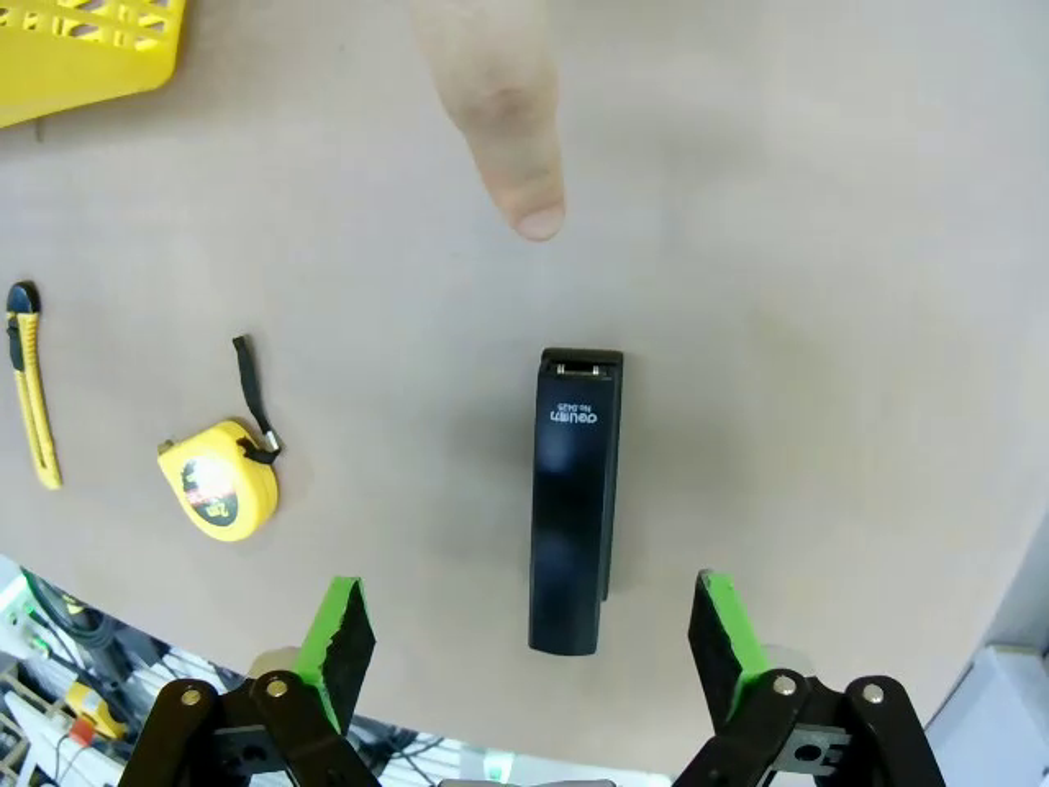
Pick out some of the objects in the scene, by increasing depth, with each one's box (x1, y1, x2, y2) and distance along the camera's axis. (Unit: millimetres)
- yellow tape measure: [157, 336, 280, 541], 264 mm
- yellow utility knife: [7, 282, 62, 489], 272 mm

